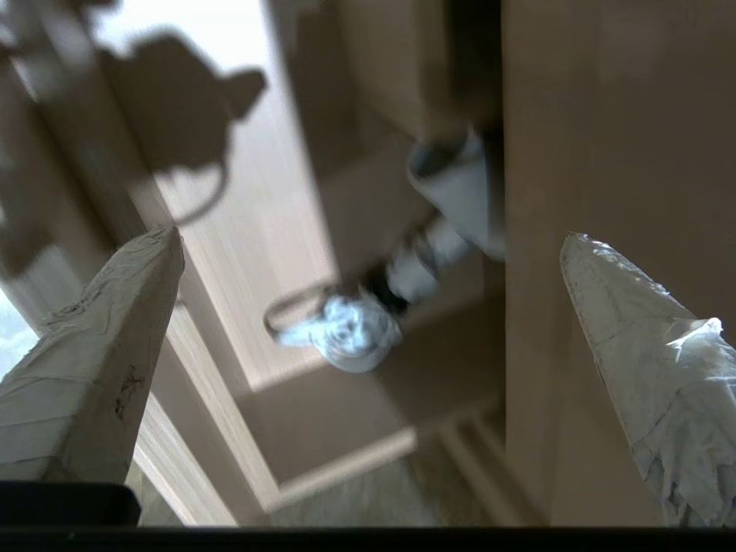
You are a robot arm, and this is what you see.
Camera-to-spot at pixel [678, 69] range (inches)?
The spot at pixel [678, 69] sits about 7.3 in away.

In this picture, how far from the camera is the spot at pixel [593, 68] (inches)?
About 8.5 in.

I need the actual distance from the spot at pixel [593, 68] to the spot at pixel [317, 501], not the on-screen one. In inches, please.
The distance is about 18.7 in.

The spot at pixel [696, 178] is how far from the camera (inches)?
The camera is 7.7 in from the spot at pixel [696, 178].

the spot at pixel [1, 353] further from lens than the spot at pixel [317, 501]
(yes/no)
yes

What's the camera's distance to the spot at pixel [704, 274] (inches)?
Roughly 8.3 in from the viewpoint.

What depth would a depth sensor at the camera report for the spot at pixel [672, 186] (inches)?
Somewhere near 8.2 in.

